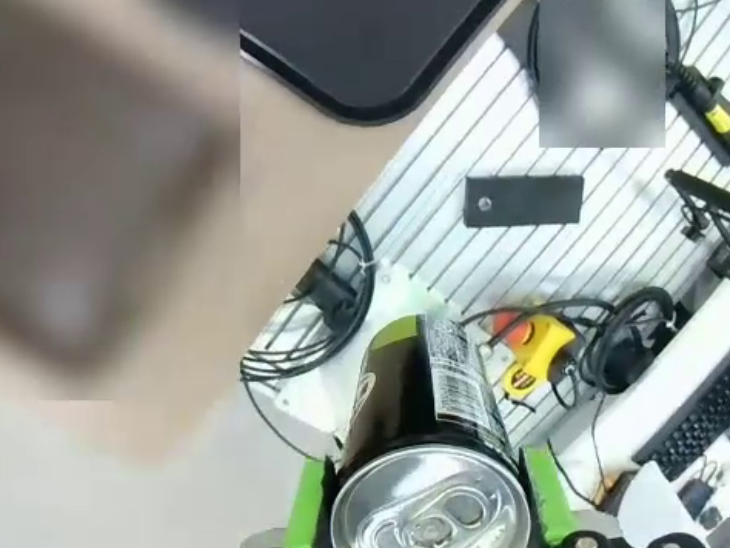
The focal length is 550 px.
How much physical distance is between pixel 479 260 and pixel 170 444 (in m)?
0.430

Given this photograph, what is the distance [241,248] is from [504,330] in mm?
379

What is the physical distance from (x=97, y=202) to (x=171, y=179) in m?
0.069

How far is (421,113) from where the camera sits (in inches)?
17.90

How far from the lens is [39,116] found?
397 mm

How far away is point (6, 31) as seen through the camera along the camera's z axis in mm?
361

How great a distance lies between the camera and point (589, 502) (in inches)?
33.68

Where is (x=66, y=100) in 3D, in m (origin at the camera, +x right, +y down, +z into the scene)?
(-0.243, -0.146, 0.398)

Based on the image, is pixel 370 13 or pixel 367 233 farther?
pixel 367 233

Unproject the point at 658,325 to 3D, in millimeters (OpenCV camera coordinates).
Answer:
(459, 72, 785)

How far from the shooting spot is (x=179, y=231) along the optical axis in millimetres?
461

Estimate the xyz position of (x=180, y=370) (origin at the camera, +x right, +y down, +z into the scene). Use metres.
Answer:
(-0.181, 0.091, 0.517)

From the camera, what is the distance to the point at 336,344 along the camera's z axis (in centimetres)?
65.0

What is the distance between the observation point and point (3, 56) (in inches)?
14.52

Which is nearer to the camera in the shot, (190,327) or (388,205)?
(190,327)

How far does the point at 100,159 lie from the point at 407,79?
0.261 metres

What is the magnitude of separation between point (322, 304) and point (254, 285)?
14.5 centimetres

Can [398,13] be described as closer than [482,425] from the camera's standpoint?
No

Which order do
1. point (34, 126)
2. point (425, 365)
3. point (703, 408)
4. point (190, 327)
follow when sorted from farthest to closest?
point (703, 408) → point (190, 327) → point (34, 126) → point (425, 365)

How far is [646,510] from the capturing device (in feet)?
1.421

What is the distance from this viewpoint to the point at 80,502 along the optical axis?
567 mm

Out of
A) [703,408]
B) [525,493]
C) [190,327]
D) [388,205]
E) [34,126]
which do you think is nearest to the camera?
[525,493]

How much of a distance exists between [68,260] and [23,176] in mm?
87
